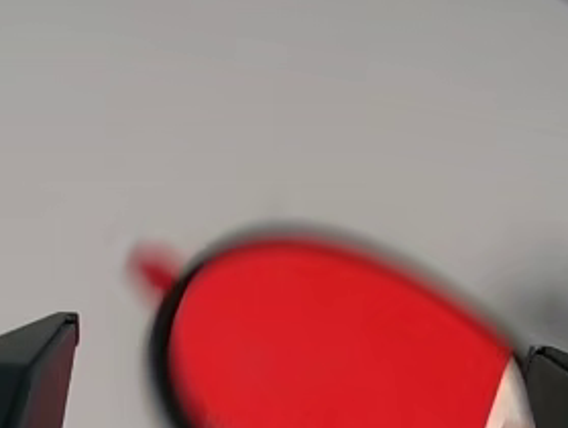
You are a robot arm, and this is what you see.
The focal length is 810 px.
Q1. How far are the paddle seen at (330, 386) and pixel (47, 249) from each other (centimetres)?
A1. Looks like 13.9 cm.

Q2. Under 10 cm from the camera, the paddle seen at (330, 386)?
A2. no

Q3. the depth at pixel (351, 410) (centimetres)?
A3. About 32.8 cm from the camera.

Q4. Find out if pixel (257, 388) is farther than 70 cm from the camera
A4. no

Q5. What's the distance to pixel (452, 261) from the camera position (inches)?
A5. About 17.5 in.

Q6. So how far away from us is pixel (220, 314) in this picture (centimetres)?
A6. 34.9 cm.

